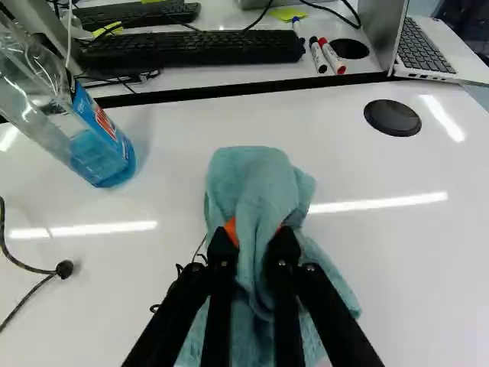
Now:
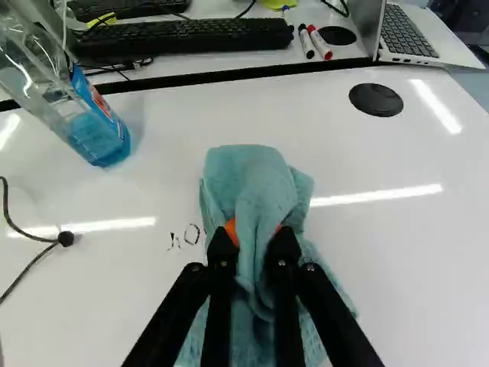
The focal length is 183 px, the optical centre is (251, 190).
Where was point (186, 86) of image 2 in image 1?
[193, 101]
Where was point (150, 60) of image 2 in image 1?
[157, 72]
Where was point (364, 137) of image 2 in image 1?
[382, 158]
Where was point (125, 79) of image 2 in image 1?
[131, 91]
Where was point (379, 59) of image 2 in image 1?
[394, 74]
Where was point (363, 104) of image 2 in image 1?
[379, 122]
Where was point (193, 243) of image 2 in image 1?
hidden
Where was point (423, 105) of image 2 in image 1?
[442, 125]
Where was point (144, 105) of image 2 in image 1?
[149, 120]
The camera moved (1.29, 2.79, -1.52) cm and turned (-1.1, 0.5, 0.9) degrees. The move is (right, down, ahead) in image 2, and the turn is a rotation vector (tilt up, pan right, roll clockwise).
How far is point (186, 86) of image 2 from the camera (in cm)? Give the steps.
Match in image 1: (193, 101)
Lens distortion: small
Without the rotation = (193, 101) rotated by (1.1, -0.5, -0.9) degrees = (189, 97)
Disparity in y = 97 − 86 = 11 px
Pixels from centre = 97 − 190 = -93 px
Depth = (focal length × move down − pixels from centre × move ahead) ÷ disparity = (183 × 2.79 − (-93) × (-1.52)) ÷ 11 = (510.57 − 141.36) ÷ 11 = 369.21 ÷ 11 = 33.6 cm
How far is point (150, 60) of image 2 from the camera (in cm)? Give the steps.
Match in image 1: (157, 72)
Lens distortion: small
Without the rotation = (157, 72) rotated by (1.1, -0.5, -0.9) degrees = (152, 68)
Disparity in y = 68 − 60 = 8 px, too small to triangulate
Depth ≈ 36.9 cm
